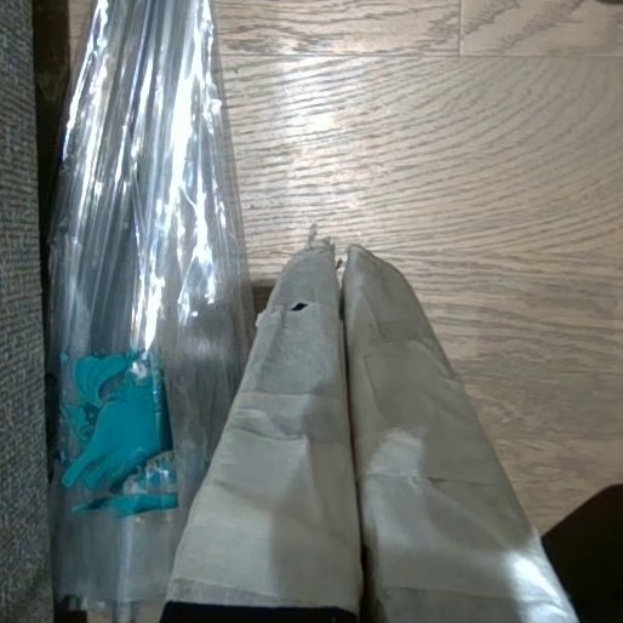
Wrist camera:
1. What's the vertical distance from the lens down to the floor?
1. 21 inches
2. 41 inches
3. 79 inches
1
